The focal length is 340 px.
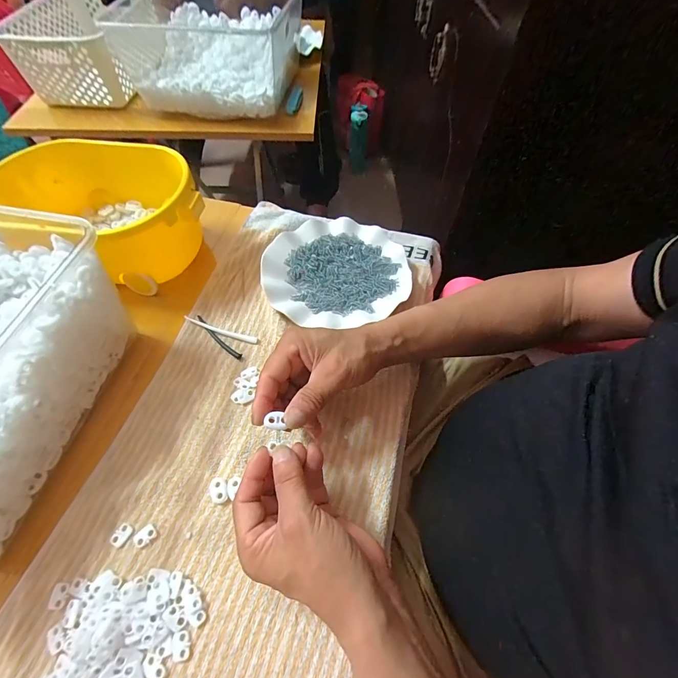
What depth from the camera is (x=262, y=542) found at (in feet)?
0.75

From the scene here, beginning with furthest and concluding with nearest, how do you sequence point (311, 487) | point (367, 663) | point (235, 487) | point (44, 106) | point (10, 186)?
point (44, 106), point (10, 186), point (235, 487), point (311, 487), point (367, 663)

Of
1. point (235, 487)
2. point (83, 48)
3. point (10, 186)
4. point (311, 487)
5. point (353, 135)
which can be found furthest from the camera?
point (353, 135)

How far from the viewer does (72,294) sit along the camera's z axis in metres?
0.29

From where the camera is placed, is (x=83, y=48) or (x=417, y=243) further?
(x=83, y=48)

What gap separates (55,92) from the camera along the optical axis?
2.245 feet

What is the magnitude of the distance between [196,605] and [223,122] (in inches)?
30.10

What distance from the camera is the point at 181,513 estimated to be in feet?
0.97

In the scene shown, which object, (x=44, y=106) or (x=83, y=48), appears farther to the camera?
(x=44, y=106)

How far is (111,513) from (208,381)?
0.15 meters

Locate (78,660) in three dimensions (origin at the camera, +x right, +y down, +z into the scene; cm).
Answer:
(-19.4, 23.9, 23.5)

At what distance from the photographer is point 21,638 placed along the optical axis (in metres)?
0.25

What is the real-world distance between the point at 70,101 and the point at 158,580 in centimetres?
87.9

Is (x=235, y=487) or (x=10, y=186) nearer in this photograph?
(x=235, y=487)

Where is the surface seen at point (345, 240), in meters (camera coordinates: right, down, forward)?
(0.008, -0.132, 0.475)

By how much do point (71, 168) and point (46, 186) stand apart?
0.05m

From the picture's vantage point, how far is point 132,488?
0.31m

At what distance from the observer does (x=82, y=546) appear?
282 millimetres

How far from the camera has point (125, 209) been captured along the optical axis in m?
0.49

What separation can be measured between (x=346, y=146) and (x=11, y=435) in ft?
4.25

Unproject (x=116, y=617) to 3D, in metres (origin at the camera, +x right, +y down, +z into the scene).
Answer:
(-0.174, 0.217, 0.249)

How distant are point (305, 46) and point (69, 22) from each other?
0.51m

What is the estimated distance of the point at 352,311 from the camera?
0.41 metres
